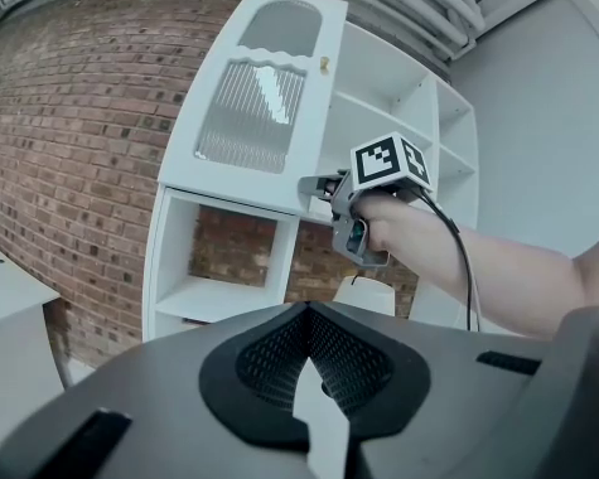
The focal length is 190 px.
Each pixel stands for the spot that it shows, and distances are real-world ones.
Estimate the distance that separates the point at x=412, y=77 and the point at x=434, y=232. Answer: ~30.2 in
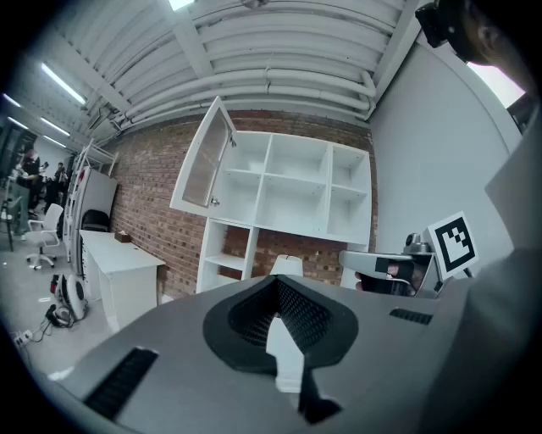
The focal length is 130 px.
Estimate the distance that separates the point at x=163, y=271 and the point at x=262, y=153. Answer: ~60.1 in
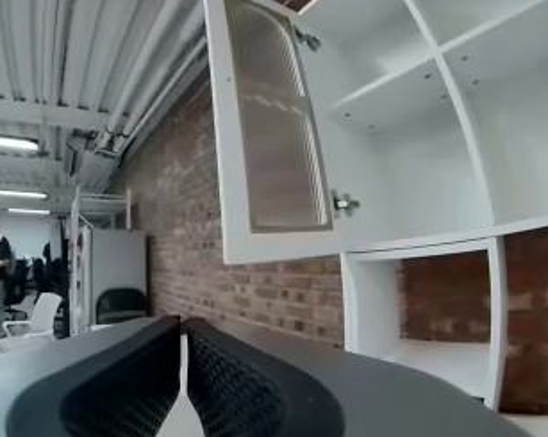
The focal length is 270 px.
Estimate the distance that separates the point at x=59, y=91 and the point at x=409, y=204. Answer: ~119.5 in
